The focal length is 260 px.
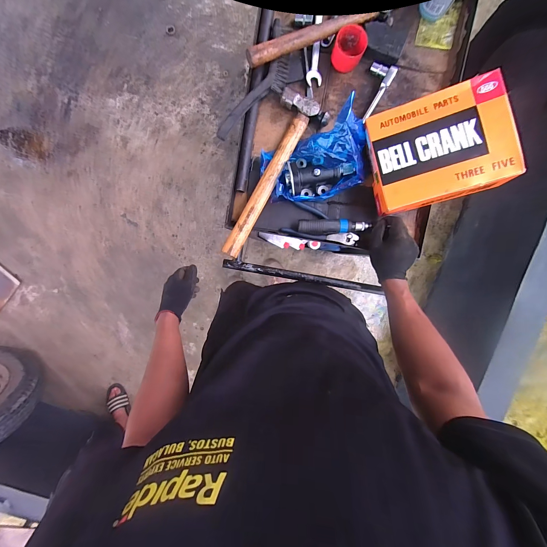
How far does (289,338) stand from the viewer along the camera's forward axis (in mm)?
354

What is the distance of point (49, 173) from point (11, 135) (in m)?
0.251

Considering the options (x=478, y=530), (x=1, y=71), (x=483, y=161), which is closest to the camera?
(x=478, y=530)

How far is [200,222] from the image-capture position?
1.425m

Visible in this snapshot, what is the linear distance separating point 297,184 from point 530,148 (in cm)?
116.9

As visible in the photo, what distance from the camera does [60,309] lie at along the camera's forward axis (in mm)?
1494

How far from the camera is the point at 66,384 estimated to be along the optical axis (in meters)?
1.578

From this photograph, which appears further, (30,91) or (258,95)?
(30,91)

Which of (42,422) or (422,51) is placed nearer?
(422,51)

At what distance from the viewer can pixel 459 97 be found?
0.473 m

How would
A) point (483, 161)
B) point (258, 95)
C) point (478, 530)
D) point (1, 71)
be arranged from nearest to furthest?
point (478, 530)
point (483, 161)
point (258, 95)
point (1, 71)

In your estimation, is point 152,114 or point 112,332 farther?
point 112,332

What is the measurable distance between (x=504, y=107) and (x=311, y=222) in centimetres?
38.4

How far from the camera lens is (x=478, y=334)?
1083 mm

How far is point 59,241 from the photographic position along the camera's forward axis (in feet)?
4.743

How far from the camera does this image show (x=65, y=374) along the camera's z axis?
157.1 centimetres

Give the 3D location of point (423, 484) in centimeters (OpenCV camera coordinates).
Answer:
(10.2, 14.4, 17.5)

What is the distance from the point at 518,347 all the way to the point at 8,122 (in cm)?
256.3

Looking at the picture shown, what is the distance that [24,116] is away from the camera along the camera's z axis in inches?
52.85

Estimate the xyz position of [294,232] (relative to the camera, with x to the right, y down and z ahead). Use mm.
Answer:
(50, -96, 602)

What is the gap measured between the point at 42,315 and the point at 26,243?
1.370ft

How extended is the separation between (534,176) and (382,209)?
3.126 ft

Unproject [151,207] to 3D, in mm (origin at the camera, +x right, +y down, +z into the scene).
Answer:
(-672, -362, 1413)
